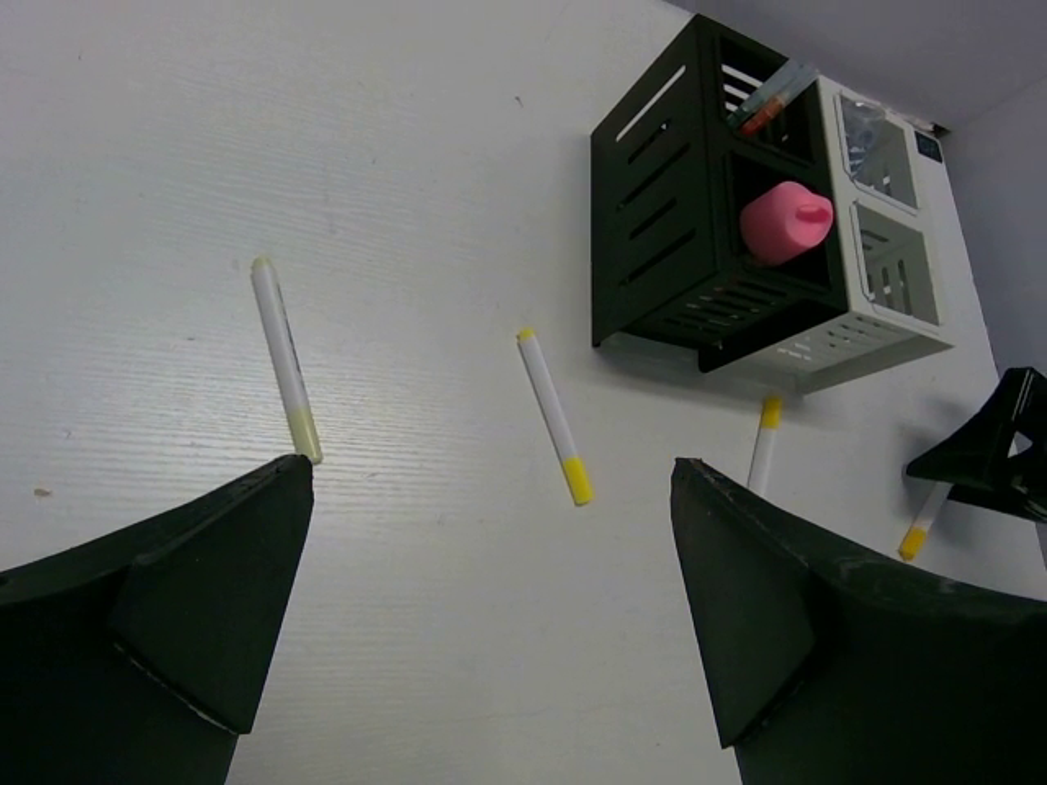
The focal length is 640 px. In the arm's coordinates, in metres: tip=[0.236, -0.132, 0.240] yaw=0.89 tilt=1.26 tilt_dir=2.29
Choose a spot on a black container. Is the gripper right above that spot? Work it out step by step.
Black container: pixel (678, 282)
Where the gripper would land: (302, 554)
Error right in the picture: about 0.182 m
Error up in the picture: about 0.160 m
Picture right, in the arm's axes = (cos(yaw), sin(yaw)) = (cos(0.89), sin(0.89)) = (0.629, 0.777)
Picture up, in the arm's axes = (-sin(yaw), cos(yaw)) = (-0.777, 0.629)
Move = error right * picture right + error up * picture up = 0.182 * (0.629, 0.777) + 0.160 * (-0.777, 0.629) = (-0.010, 0.242) m
Target = tip + move = (0.236, -0.132) + (-0.010, 0.242) = (0.226, 0.110) m
Length of the move = sqrt((-0.010)^2 + 0.242^2) = 0.242 m
Lined up (within 0.02 m)? 0.242 >= 0.02, so no
